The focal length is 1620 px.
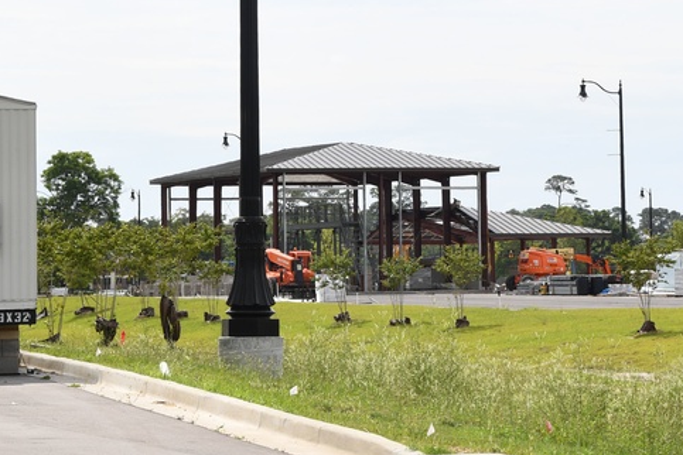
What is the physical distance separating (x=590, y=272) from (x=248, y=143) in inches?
2436

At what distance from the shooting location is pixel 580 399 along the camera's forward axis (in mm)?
15765

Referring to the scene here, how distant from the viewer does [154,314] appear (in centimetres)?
5292

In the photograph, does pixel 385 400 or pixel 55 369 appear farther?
pixel 55 369

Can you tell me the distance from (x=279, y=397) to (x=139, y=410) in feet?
5.30

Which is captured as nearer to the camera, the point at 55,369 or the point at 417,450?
the point at 417,450

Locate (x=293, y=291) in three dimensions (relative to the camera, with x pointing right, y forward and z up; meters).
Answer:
(-1.88, 63.78, -2.52)

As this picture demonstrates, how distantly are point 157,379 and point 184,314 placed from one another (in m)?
31.0

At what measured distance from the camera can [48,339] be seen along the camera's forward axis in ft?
96.5

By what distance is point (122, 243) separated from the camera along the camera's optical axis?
4628 centimetres

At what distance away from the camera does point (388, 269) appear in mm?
51082

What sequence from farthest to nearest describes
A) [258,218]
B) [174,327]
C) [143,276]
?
[143,276]
[174,327]
[258,218]

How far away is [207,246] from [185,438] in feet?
114

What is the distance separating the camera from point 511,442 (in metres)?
13.1

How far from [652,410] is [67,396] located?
6603 mm

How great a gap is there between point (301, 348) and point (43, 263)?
18.9 meters

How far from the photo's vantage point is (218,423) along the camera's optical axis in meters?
15.4

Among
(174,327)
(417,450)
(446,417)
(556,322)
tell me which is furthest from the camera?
(556,322)

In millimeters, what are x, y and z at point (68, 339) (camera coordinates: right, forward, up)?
(-6097, 36439, -2504)

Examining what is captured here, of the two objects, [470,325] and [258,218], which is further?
[470,325]

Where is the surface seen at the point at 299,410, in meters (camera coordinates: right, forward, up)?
(-0.39, 14.99, -1.68)

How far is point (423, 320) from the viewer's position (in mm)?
43156

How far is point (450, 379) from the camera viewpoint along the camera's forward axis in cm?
1810
